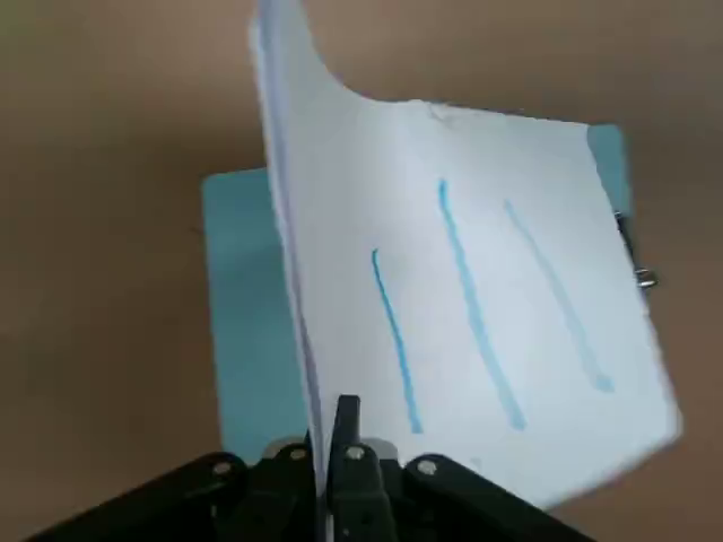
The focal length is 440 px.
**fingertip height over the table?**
6.4 in

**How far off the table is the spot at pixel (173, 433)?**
0.0 in

